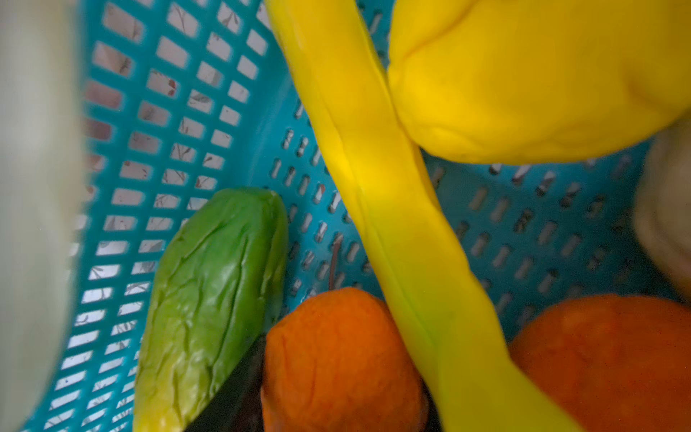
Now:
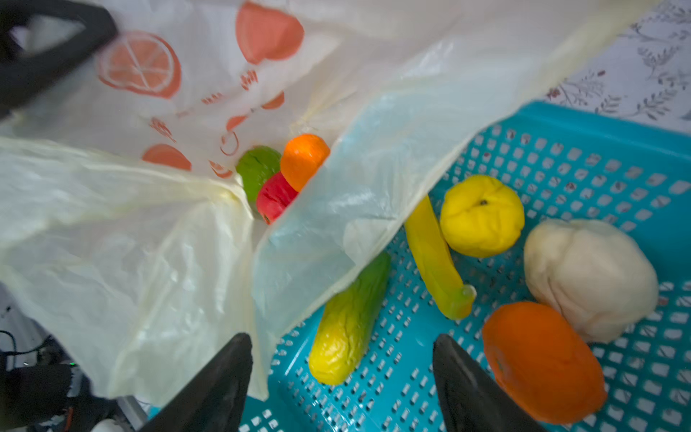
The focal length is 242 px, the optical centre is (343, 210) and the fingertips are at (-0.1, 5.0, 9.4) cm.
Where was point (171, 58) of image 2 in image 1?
out of view
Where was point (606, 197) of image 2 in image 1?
out of view
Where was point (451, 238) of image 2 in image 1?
[425, 133]
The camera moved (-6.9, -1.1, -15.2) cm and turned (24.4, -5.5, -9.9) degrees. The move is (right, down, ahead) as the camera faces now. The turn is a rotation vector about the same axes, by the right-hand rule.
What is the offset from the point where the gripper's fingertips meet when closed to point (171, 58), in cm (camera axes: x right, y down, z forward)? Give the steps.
Match in image 1: out of view, so can't triangulate
Depth by eye ≈ 18.9 cm
Right of the camera ≈ -13.4 cm
Down from the camera ≈ -11.1 cm
From the fingertips = (right, down, depth) - fingertips = (-13.4, -11.1, 18.9) - (-0.1, 5.0, 9.4) = (-13.3, -16.1, 9.5) cm
Between the fingers? no
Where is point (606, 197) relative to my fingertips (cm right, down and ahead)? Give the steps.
Match in image 1: out of view, so can't triangulate
Depth by eye ≈ 17.6 cm
Right of the camera = (x - centre x) × depth / focal length = (606 - 343) × 17.6 / 242 = 19.1 cm
Down from the camera = (y - centre y) × depth / focal length = (197 - 210) × 17.6 / 242 = -0.9 cm
From the fingertips = (right, down, depth) - fingertips = (19.1, -0.9, 17.6) - (-0.1, 5.0, 9.4) = (19.2, -5.9, 8.2) cm
Between the fingers? no
